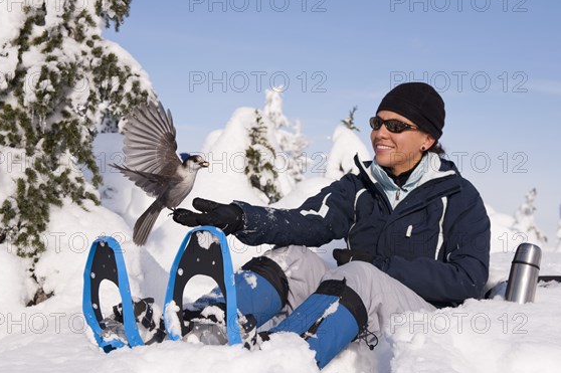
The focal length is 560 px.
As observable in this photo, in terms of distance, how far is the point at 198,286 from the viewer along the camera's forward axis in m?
7.82

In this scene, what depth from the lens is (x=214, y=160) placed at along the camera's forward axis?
15928 mm

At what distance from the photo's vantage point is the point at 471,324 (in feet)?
10.2

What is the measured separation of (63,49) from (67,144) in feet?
4.06

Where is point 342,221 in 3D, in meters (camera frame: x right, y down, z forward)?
(0.47, 0.27, 4.21)

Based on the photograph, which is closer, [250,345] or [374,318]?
[250,345]

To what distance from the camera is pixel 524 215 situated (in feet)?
147

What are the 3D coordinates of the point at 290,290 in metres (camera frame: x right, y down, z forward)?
(0.06, 0.65, 3.47)

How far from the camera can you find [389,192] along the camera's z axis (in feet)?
13.3

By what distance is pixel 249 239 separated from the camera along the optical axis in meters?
3.48

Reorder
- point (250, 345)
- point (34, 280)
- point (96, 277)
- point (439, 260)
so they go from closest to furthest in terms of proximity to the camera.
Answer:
point (250, 345)
point (96, 277)
point (439, 260)
point (34, 280)

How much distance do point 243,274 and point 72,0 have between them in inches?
234

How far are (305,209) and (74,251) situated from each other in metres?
4.19

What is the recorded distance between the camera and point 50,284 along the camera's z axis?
705 centimetres

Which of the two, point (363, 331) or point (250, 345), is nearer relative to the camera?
point (250, 345)

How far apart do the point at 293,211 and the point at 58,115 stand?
4707mm

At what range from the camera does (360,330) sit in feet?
10.1

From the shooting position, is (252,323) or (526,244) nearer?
(252,323)

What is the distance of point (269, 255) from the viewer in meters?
3.50

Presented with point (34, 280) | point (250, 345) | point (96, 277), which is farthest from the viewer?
point (34, 280)

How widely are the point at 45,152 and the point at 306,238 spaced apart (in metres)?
4.73

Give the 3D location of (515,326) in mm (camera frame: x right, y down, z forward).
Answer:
(1355, 806, 3186)

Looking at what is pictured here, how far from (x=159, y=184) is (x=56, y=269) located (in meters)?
3.03
